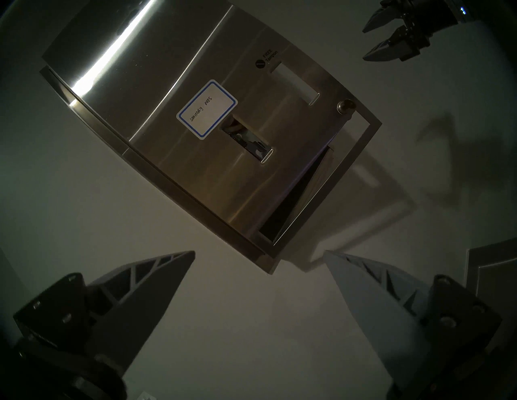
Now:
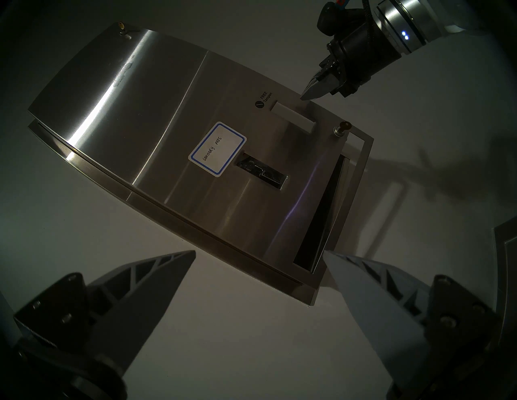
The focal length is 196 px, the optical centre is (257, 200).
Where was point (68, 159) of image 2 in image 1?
[74, 108]
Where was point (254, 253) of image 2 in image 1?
[227, 219]
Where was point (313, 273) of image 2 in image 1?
[275, 244]
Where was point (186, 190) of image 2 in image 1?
[176, 154]
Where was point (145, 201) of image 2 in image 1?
[138, 157]
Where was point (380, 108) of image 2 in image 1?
[377, 112]
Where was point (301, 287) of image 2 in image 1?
[264, 257]
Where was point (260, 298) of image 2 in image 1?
[226, 260]
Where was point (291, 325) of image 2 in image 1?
[250, 289]
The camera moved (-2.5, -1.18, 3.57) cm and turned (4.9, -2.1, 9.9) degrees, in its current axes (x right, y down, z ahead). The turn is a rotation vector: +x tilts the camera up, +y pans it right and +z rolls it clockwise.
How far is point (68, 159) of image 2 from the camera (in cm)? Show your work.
Match in image 1: (74, 108)
Lens distortion: too large to triangulate
Depth by eye: about 27.6 cm
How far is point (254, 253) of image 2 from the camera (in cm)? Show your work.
Match in image 1: (227, 219)
Lens distortion: small
Without the rotation = (227, 219) rotated by (-4.9, 2.1, -9.9) degrees = (239, 240)
Disparity in x = 239 - 254 = -15 px
Pixels from centre = 239 - 257 = -18 px
Depth = (focal length * move right - pixels from centre * move ahead) / disparity = (196 * (-2.5) - (-18) * 3.57) / (-15) = (-490 - (-64.26)) / (-15) = -425.74 / (-15) = 28.4 cm
